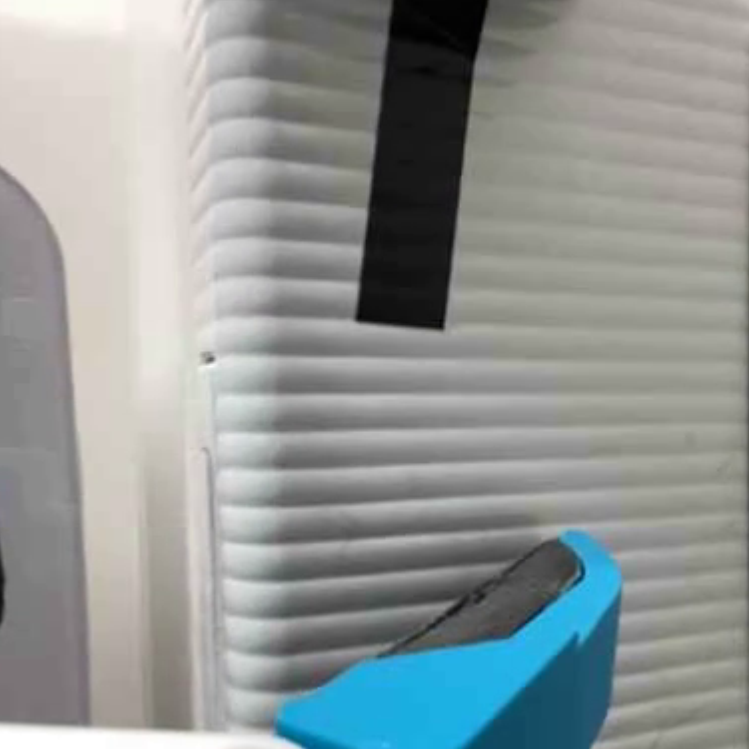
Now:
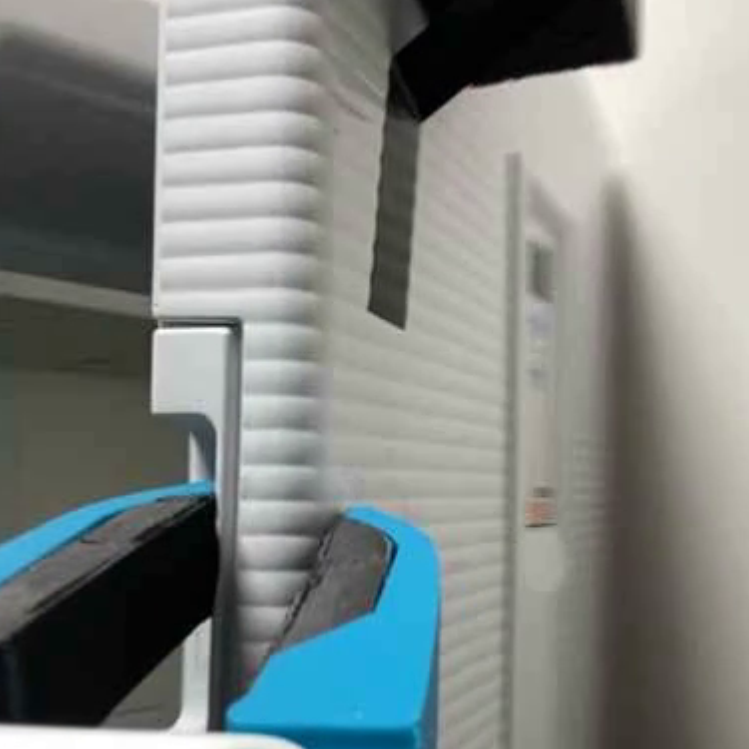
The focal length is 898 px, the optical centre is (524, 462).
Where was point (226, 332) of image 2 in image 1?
moved
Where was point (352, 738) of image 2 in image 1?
on the gripper
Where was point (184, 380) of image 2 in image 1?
moved
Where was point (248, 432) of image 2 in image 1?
moved
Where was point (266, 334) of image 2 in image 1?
moved
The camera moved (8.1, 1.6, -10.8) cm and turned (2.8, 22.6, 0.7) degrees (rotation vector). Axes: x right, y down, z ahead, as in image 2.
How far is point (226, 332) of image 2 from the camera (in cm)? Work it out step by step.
Same point in image 1: it moved, so can't triangulate
Estimated depth ≈ 12.6 cm
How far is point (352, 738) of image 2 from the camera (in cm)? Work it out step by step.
Same point in image 1: it moves with the camera, so can't triangulate
Estimated depth ≈ 7.4 cm
